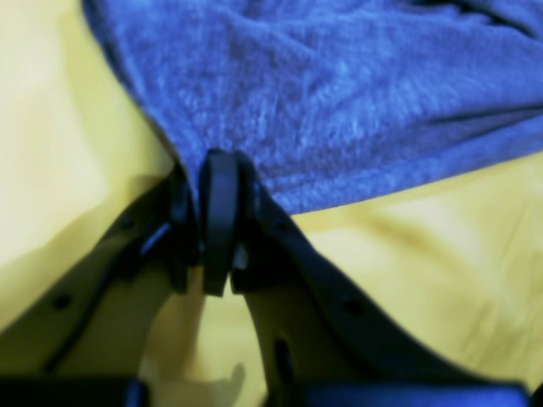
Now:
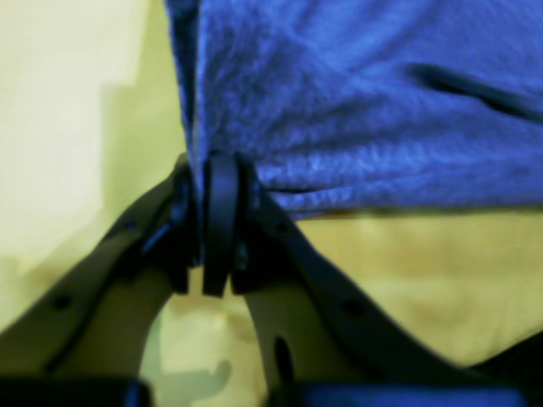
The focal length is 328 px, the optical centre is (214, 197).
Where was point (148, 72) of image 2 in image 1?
hidden
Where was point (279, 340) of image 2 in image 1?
on the gripper
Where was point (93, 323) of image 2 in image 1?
on the gripper
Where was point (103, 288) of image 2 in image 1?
on the gripper
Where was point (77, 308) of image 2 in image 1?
on the gripper
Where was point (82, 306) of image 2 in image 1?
on the gripper
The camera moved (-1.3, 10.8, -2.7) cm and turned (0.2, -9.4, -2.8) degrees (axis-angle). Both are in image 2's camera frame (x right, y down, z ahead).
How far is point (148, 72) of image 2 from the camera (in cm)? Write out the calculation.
In image 1: hidden, so can't triangulate
Depth by eye ≈ 14.5 cm
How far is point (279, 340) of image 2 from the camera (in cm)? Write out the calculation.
In image 1: it moves with the camera, so can't triangulate
Depth by eye ≈ 8.2 cm
